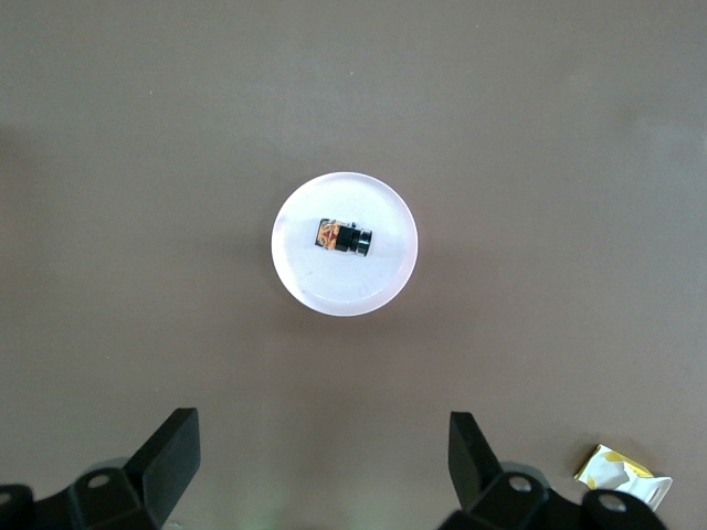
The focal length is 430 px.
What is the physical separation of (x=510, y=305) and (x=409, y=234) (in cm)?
17.7

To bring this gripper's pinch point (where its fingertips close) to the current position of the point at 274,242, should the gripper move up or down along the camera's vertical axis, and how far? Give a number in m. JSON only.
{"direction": "up", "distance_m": 0.090}

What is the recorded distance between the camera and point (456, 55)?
512 millimetres

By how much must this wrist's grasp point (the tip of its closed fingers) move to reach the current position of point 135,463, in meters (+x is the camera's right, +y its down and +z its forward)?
(-0.049, -0.006, -0.048)

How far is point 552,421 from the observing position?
63.2 centimetres

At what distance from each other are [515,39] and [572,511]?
1.793 feet

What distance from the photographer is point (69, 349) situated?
0.570 metres

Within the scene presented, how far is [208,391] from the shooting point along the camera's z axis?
59.3 cm

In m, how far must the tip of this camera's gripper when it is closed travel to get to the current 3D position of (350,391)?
0.456

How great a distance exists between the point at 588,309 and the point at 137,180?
2.041 feet

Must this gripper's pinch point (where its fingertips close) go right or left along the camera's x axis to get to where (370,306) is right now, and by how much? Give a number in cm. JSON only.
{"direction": "right", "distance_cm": 3.0}

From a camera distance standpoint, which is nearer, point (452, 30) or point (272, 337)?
point (452, 30)

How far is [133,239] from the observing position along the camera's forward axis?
0.541 metres

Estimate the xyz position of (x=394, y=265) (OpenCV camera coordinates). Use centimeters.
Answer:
(5.0, -0.2, 56.1)

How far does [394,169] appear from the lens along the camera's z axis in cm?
53.9

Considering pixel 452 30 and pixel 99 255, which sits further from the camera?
pixel 99 255

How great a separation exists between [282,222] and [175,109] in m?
0.184

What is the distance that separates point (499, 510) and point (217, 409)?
57.2cm

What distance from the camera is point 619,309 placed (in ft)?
1.959

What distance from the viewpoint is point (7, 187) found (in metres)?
0.519

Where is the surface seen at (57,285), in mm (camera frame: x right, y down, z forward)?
(-387, 24, 549)

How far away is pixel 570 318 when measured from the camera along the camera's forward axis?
596 mm

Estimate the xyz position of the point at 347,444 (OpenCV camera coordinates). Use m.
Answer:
(-0.013, 0.260, 0.623)

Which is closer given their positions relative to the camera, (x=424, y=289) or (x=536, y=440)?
(x=424, y=289)

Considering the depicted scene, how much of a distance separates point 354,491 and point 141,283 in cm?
43.1
